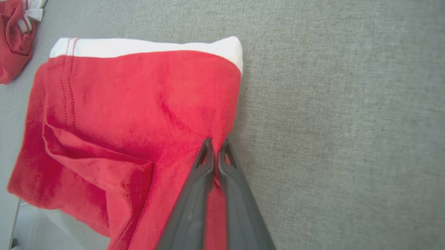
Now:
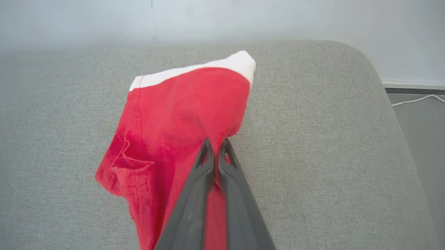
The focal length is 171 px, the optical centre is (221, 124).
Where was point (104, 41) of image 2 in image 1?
out of view
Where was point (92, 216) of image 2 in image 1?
[294, 115]
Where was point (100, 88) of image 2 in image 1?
out of view
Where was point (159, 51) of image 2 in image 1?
out of view
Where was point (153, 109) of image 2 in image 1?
moved
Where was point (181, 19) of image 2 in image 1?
out of view
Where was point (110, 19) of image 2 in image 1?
out of view
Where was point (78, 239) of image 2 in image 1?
[267, 150]
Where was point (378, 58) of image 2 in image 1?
out of view
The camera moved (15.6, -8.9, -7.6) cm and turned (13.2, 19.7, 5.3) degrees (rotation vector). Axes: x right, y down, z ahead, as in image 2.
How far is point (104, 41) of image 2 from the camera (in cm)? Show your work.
Match in image 1: out of view, so can't triangulate
Estimated depth ≈ 44.2 cm
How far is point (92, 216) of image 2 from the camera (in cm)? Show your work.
Match in image 1: (294, 115)
Lens distortion: small
With the camera's turn undone = (294, 115) rotated by (-13.2, -19.7, -5.3) degrees = (232, 151)
Disparity in x = 232 - 92 = 140 px
Pixels from centre = 232 - 221 = 11 px
Depth = (focal length · move right - pixels from centre · move ahead) / disparity = (171 · 15.6 - 11 · (-7.6)) / 140 = (2667.6 - (-83.6)) / 140 = 2751.2 / 140 = 19.7 cm
